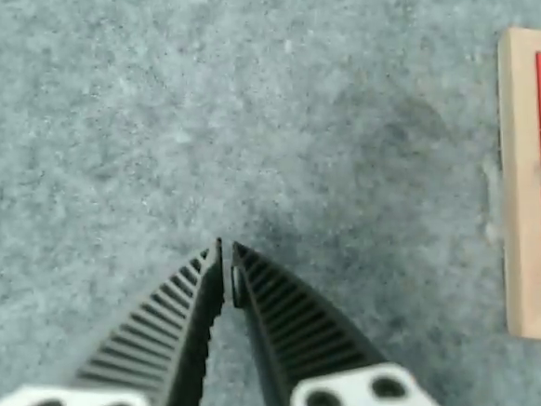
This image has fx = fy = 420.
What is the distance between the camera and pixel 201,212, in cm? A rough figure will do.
I'd estimate 15 centimetres.
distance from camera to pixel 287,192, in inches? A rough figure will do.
I'd say 6 inches.
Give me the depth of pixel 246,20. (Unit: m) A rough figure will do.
Somewhere near 0.16 metres.
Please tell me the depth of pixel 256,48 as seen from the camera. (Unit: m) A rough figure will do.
Looks like 0.16 metres.
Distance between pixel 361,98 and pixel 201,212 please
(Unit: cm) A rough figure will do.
Estimated: 7 centimetres.
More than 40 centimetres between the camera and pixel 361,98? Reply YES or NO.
NO
